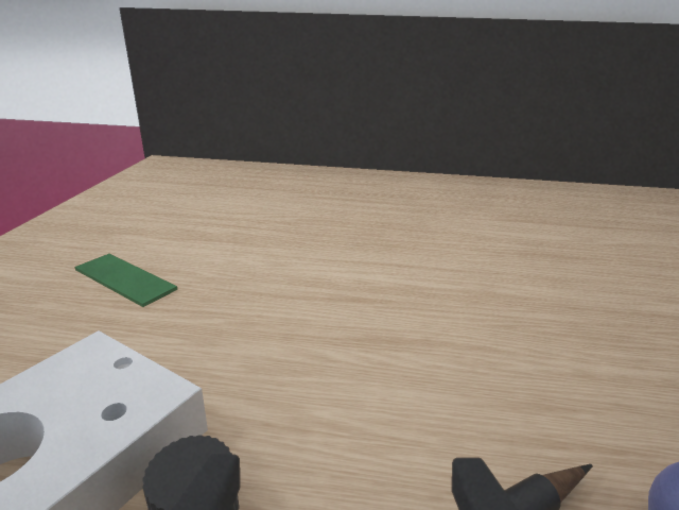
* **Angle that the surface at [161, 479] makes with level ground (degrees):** 0°
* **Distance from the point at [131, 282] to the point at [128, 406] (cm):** 16.8cm
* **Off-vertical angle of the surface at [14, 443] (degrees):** 0°
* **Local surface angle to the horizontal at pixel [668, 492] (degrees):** 64°
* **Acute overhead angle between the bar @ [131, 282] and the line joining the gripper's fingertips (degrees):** 33°
